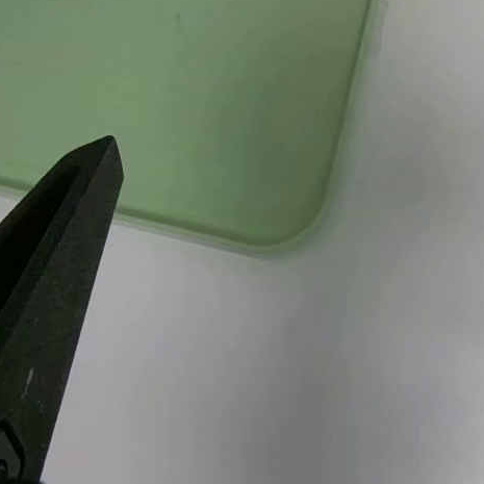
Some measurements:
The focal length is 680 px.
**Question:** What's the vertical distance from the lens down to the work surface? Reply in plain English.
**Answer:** The camera is at 12.9 inches.

